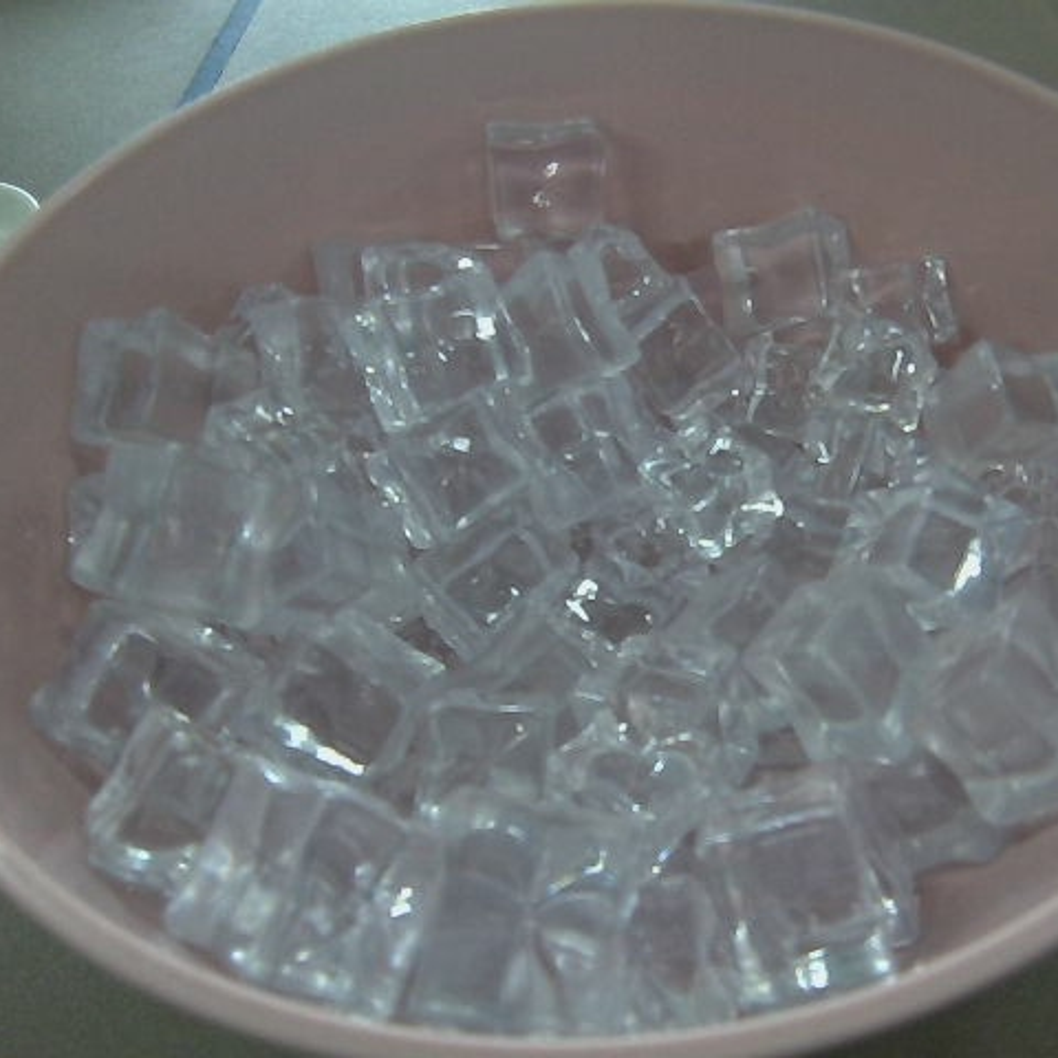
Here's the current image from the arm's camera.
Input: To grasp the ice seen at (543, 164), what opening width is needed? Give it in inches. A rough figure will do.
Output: Around 1 inch, I'd say.
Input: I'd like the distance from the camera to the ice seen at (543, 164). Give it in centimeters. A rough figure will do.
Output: The ice seen at (543, 164) sits about 22 centimeters away.
